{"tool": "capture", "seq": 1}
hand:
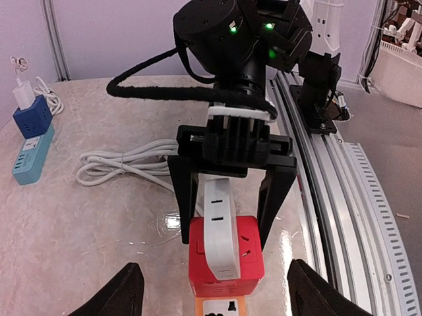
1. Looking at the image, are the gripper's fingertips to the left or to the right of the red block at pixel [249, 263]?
Left.
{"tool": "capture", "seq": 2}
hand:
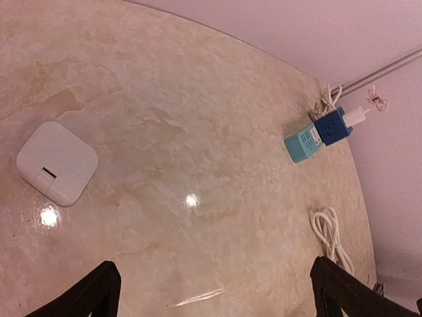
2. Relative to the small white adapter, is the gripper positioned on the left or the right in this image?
Right.
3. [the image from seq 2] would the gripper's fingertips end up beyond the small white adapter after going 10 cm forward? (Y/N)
Y.
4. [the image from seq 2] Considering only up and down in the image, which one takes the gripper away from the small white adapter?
Down.
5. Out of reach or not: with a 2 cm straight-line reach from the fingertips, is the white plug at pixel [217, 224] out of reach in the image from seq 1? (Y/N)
Y.
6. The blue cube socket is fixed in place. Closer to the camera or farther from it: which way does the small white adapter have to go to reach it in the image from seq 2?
Farther.
